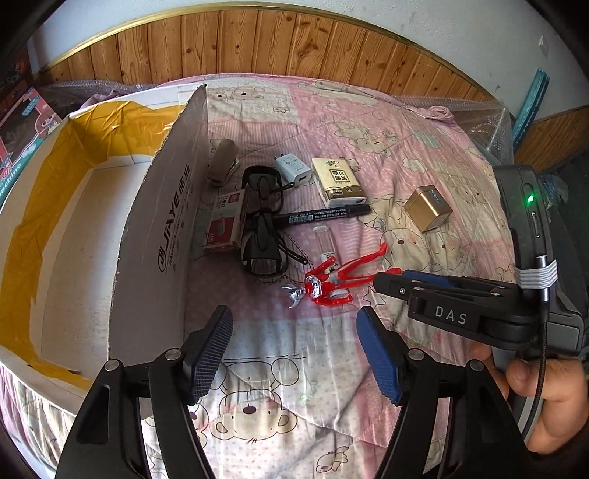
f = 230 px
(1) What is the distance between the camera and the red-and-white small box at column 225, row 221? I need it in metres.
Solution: 0.227 m
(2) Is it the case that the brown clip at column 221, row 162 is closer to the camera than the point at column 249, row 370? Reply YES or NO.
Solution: NO
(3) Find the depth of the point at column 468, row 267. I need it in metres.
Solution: 0.281 m
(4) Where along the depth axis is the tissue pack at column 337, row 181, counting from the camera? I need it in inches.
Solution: 10.9 in
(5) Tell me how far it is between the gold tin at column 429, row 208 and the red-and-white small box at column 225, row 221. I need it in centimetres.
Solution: 26.3 cm
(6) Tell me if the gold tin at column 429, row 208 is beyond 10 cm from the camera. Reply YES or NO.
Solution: YES
